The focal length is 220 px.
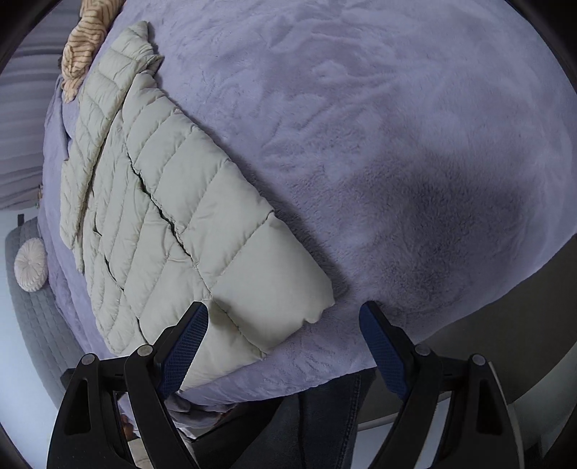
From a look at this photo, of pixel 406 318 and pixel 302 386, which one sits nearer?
pixel 406 318

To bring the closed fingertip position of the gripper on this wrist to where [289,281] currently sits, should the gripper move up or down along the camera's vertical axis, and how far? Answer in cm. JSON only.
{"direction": "up", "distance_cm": 2.1}

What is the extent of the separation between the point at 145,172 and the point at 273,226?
0.118 metres

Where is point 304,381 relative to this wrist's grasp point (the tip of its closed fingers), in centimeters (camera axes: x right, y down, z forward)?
(1.8, 7.6, 3.2)

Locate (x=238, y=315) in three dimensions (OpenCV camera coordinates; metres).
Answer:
(-0.024, 0.039, 0.121)

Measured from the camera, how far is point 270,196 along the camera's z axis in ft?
0.414

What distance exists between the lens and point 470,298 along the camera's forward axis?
8.5cm

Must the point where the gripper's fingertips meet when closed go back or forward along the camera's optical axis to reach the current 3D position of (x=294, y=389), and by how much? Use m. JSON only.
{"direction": "forward", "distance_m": 0.042}

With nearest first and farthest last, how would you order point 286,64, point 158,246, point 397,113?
point 397,113 < point 286,64 < point 158,246

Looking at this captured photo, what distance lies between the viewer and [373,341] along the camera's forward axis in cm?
9.1

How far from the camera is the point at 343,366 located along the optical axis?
0.444 ft

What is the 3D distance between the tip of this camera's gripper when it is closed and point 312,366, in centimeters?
6.1

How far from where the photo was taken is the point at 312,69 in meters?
0.092

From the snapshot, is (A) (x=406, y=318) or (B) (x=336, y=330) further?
(B) (x=336, y=330)

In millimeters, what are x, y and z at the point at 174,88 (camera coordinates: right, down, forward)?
(-98, -145, 148)

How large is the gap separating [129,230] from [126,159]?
0.221 ft

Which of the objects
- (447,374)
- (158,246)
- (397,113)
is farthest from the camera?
(158,246)

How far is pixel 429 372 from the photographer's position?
0.178 ft

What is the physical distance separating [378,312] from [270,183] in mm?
90

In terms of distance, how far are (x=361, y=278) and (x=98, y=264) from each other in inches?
13.10

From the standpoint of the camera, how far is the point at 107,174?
19.4 cm

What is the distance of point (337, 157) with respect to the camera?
101 mm

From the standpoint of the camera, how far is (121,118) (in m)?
0.167

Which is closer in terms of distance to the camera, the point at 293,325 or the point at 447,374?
the point at 447,374

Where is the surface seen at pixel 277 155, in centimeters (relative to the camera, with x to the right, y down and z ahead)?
(-0.2, -5.1, 11.7)

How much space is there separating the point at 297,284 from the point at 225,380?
165 millimetres

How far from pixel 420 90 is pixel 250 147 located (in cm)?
10.1
